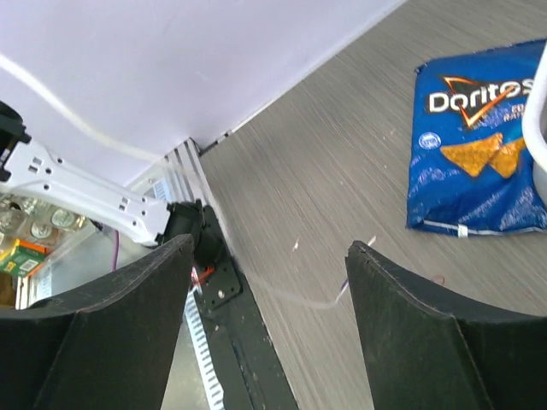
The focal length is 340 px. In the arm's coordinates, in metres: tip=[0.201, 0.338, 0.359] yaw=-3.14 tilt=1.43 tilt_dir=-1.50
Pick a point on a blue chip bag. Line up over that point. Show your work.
Blue chip bag: at (470, 175)
Going straight down, the gripper lands at: (393, 345)
Gap right in the picture ~ 0.134 m
Gap up in the picture ~ 0.190 m
Picture right, in the arm's axes = (cos(yaw), sin(yaw)) = (cos(-3.14), sin(-3.14)) = (-1.000, -0.002)
Picture up, in the arm's axes = (-sin(yaw), cos(yaw)) = (0.002, -1.000)
Move = gap right * picture right + gap up * picture up = 0.134 * (-1.000, -0.002) + 0.190 * (0.002, -1.000) = (-0.134, -0.190) m
Goal = tip + move = (0.201, 0.338) + (-0.134, -0.190) = (0.067, 0.148) m
Length of the move = sqrt((-0.134)**2 + (-0.190)**2) = 0.232 m
Lined up to begin with (within 0.02 m)? 0.232 >= 0.02, so no
